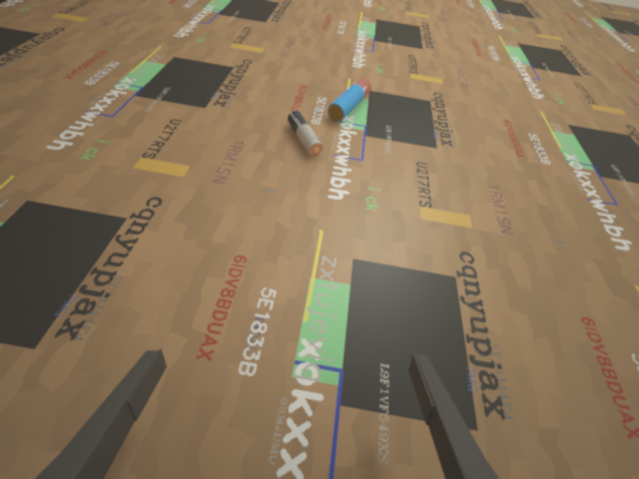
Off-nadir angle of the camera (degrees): 35
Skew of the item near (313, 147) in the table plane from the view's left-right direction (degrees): 65
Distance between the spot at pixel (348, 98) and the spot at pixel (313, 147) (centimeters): 7.9
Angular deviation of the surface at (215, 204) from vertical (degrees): 90
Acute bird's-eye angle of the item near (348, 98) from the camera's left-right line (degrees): 60
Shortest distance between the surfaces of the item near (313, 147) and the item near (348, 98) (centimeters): 2.8
